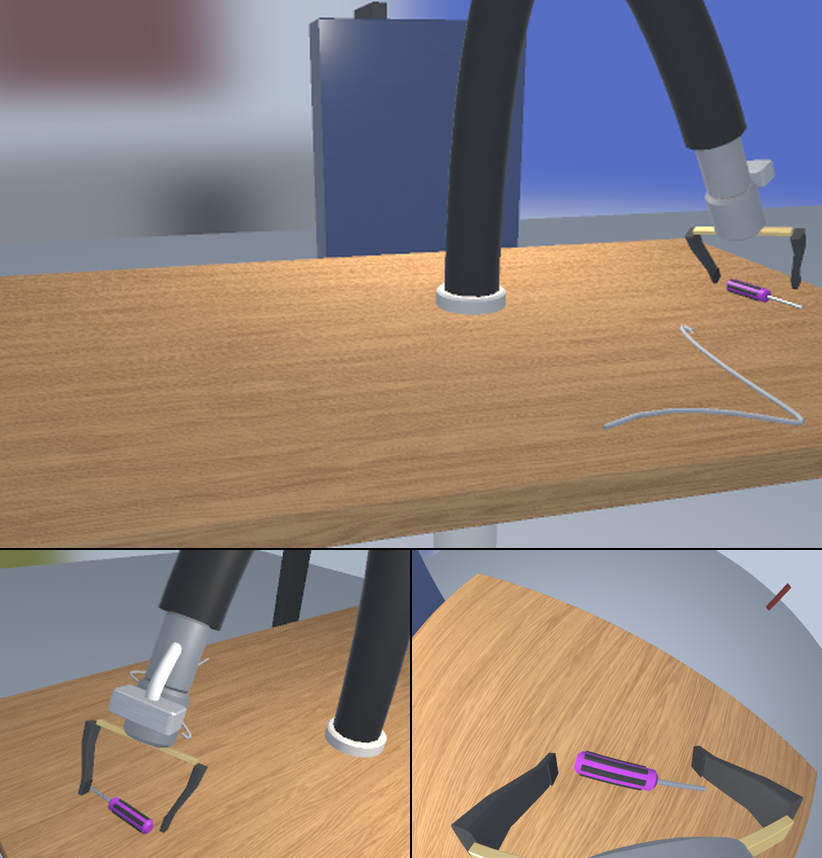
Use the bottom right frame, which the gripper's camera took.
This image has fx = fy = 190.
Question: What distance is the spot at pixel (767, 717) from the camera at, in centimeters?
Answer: 123.4cm

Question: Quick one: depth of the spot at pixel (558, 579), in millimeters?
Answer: 1311mm

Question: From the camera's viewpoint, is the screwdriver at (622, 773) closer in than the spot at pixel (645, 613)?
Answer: yes

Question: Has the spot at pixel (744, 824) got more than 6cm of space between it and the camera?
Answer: yes

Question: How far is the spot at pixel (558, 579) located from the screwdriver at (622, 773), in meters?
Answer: 1.712m

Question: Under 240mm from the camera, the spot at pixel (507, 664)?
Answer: yes

